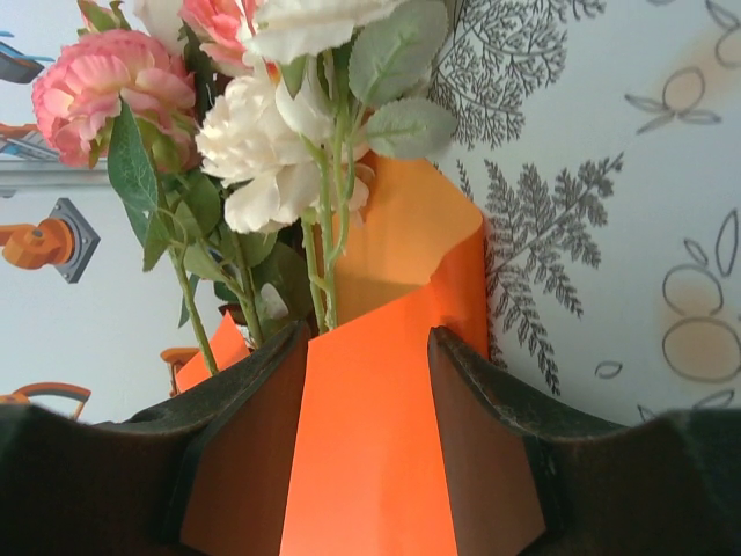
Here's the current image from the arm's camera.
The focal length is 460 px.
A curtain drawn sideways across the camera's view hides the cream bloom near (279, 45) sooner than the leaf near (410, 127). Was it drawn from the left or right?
left
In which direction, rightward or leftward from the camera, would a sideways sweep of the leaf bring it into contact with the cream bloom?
leftward
